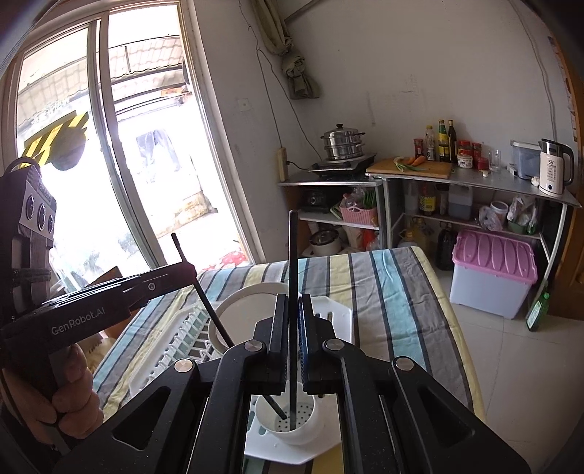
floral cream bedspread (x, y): Not in frame.
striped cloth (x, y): [394, 284]
